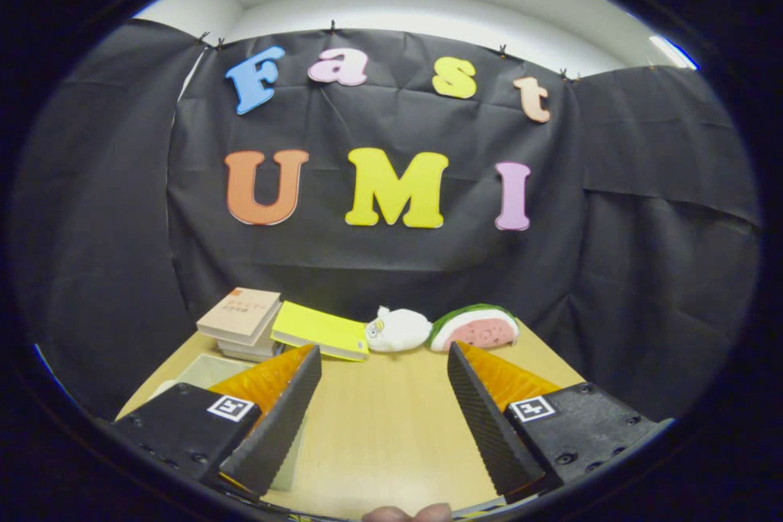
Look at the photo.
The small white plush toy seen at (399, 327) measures 18.2cm across.
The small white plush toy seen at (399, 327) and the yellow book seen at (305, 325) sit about 25.1cm from each other.
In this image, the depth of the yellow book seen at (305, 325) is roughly 59.9cm.
